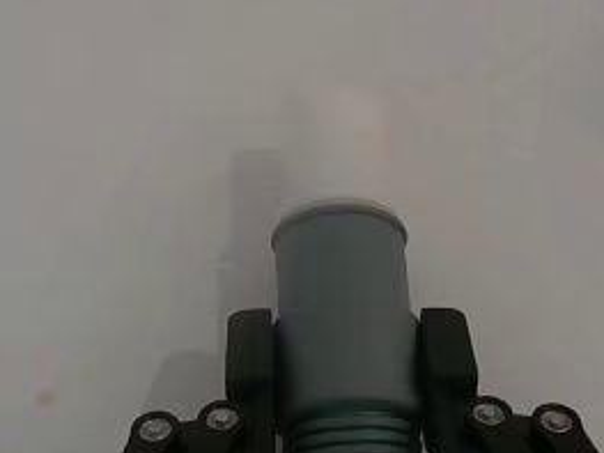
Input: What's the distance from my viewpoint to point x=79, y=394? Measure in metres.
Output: 0.179 metres
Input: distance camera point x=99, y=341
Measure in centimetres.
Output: 18.4 centimetres
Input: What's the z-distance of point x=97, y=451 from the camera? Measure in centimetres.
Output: 17.4 centimetres
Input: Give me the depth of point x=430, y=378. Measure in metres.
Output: 0.152 metres
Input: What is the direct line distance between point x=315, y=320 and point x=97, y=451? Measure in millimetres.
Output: 52 millimetres
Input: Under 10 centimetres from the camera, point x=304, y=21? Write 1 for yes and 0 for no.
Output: 0
